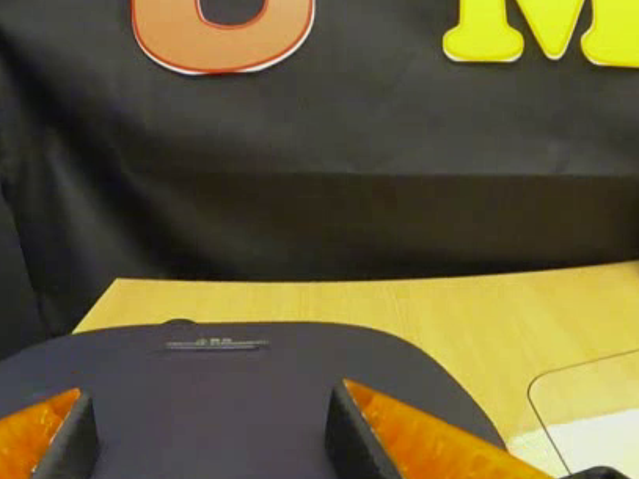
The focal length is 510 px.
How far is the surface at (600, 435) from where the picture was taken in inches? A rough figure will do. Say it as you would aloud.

Fifteen inches

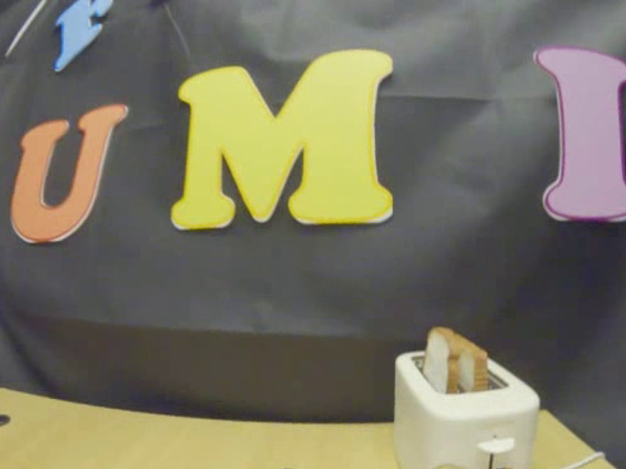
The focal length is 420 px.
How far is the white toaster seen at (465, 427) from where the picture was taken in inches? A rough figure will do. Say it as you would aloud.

Twelve inches

